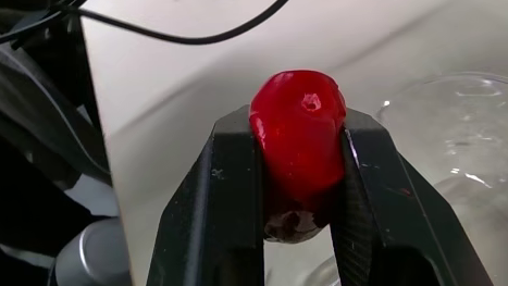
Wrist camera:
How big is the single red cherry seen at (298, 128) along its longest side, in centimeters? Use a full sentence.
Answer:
Along its longest axis, the single red cherry seen at (298, 128) measures 3.2 centimeters.
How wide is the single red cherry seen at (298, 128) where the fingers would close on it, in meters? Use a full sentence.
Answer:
Width-wise, the single red cherry seen at (298, 128) comes in at 0.013 meters.
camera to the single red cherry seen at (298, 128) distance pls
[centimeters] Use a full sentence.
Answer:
From the viewpoint of this photo, the single red cherry seen at (298, 128) is 7.4 centimeters away.
